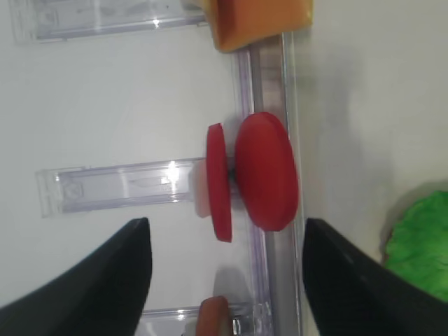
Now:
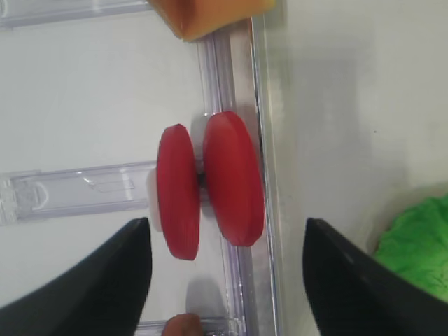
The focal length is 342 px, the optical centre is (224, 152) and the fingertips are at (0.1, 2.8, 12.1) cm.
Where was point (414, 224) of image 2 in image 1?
[423, 214]
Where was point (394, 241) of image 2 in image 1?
[406, 230]
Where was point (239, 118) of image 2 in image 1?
[275, 117]
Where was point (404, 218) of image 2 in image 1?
[414, 208]
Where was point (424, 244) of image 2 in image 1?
[432, 232]
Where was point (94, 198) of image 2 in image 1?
[135, 192]
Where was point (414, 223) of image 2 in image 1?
[423, 214]
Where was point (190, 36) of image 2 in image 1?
[229, 47]
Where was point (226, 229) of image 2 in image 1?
[259, 215]
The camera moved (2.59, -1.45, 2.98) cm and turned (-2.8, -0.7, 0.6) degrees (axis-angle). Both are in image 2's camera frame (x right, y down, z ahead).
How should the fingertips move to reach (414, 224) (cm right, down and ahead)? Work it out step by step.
Match in image 1: (423, 214)
Lens distortion: small
Corrected for the turn = (423, 214) rotated by (2.8, 0.7, -0.6) degrees = (428, 195)
Parallax in y = 195 - 224 = -29 px
Pixels from centre = 195 - 152 = 43 px
Depth = (focal length * move down - pixels from centre * move ahead) / parallax = (342 * (-1.45) - 43 * 2.98) / (-29) = (-495.9 - 128.14) / (-29) = -624.04 / (-29) = 21.5 cm
Right of the camera = (x - centre x) * depth / focal length = (414 - 224) * 21.5 / 342 = 11.9 cm
Down from the camera = (y - centre y) * depth / focal length = (224 - 152) * 21.5 / 342 = 4.5 cm
Offset = (right, down, depth) - fingertips = (11.9, 4.5, 21.5) - (0.1, 2.8, 12.1) = (11.8, 1.7, 9.4) cm
Would closing now pinch that exact spot? no
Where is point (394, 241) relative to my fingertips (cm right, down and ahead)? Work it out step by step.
Match in image 1: (406, 230)
Lens distortion: small
Corrected for the turn = (406, 230) rotated by (2.8, 0.7, -0.6) degrees = (410, 211)
Parallax in y = 211 - 241 = -30 px
Pixels from centre = 211 - 152 = 59 px
Depth = (focal length * move down - pixels from centre * move ahead) / parallax = (342 * (-1.45) - 59 * 2.98) / (-30) = (-495.9 - 175.82) / (-30) = -671.72 / (-30) = 22.4 cm
Right of the camera = (x - centre x) * depth / focal length = (394 - 224) * 22.4 / 342 = 11.1 cm
Down from the camera = (y - centre y) * depth / focal length = (241 - 152) * 22.4 / 342 = 5.8 cm
Offset = (right, down, depth) - fingertips = (11.1, 5.8, 22.4) - (0.1, 2.8, 12.1) = (11.0, 3.0, 10.3) cm
Would closing now pinch that exact spot? no
